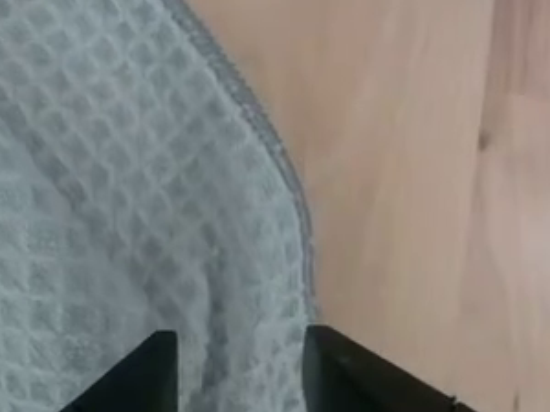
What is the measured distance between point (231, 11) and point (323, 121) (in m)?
0.036

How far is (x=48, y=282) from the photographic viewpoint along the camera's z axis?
5.02 inches

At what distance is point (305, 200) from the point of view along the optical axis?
0.501 ft

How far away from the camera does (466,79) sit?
17.4 centimetres

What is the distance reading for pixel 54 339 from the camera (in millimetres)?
127

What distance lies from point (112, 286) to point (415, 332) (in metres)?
0.080

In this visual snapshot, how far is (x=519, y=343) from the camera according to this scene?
17.1 centimetres

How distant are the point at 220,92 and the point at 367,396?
8.7 cm

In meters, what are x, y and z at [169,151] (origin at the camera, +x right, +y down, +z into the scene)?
(-0.025, -0.013, 0.139)

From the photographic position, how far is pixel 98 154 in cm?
13.4

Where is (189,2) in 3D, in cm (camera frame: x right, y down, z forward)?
(-2.2, -5.0, 15.0)

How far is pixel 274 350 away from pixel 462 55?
0.316 ft

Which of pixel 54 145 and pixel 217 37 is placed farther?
pixel 217 37

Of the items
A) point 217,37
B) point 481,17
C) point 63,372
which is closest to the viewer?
point 63,372

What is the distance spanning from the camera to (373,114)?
0.538ft

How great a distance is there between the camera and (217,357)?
0.451 ft

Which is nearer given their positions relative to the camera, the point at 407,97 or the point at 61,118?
the point at 61,118

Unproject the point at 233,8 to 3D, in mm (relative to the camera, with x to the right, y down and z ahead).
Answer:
(-11, -50, 154)

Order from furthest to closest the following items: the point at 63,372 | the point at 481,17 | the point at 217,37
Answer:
the point at 481,17
the point at 217,37
the point at 63,372

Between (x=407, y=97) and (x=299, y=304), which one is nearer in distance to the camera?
(x=299, y=304)

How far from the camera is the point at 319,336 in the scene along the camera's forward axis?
4.01 inches

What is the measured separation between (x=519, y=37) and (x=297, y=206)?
0.275 feet
